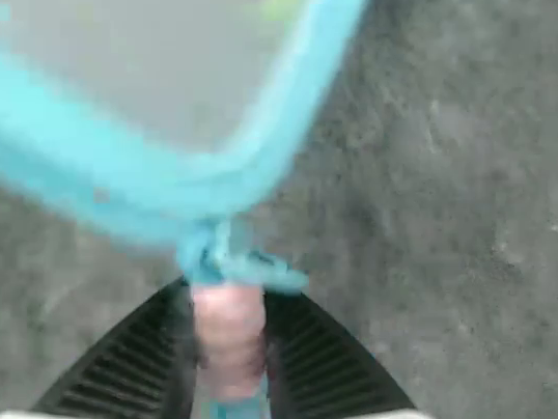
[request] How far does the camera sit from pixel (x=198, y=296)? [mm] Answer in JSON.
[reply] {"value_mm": 105}
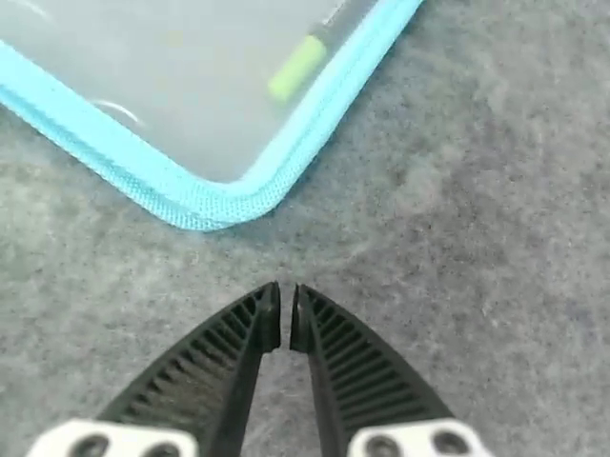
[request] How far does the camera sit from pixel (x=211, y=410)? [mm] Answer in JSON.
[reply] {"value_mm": 84}
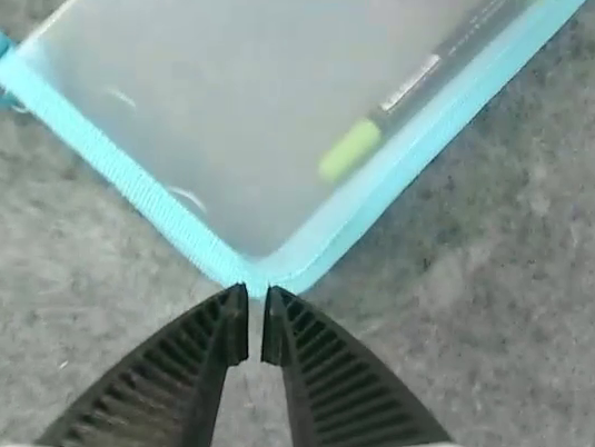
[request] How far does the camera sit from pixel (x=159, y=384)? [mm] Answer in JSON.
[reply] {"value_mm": 96}
